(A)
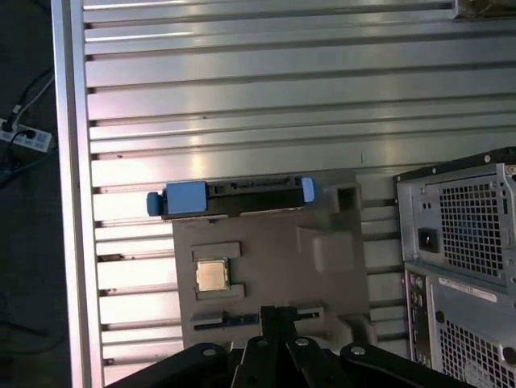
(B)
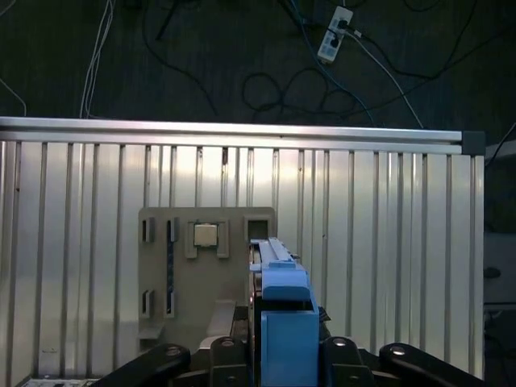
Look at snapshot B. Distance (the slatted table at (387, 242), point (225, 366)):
46.4 centimeters
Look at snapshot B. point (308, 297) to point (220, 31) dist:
145.5 centimeters
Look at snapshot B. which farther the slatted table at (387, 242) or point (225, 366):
the slatted table at (387, 242)
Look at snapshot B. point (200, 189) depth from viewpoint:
49.9 centimeters
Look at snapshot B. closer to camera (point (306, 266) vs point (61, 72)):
point (306, 266)
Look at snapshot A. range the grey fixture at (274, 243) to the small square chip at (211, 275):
7.9 centimeters
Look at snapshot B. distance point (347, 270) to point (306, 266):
6.7 centimeters
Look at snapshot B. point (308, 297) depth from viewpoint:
11.5 centimeters
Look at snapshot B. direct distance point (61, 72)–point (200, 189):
123.0 centimeters
